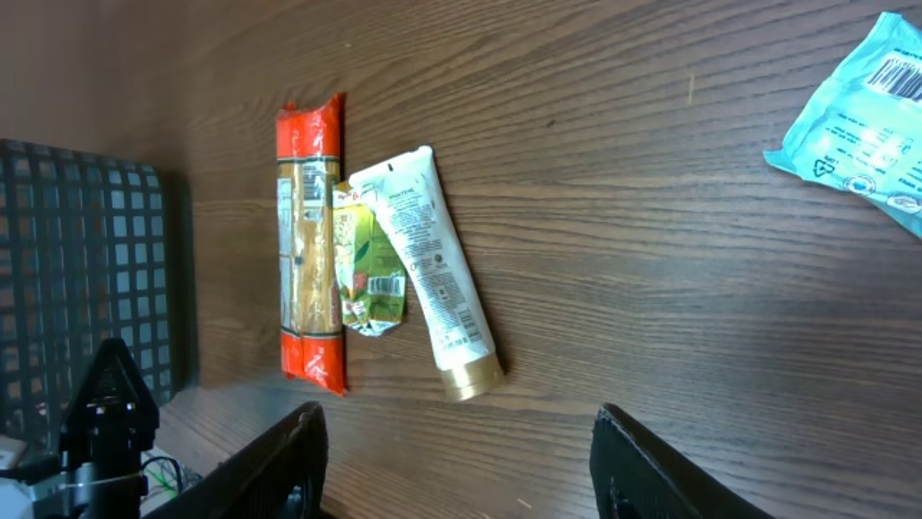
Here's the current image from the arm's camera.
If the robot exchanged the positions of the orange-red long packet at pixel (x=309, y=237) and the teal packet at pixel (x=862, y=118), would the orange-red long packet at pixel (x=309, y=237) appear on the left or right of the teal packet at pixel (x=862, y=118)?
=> right
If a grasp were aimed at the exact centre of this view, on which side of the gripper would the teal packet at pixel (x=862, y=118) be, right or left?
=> right
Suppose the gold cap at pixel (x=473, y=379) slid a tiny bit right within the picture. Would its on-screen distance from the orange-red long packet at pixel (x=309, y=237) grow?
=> yes
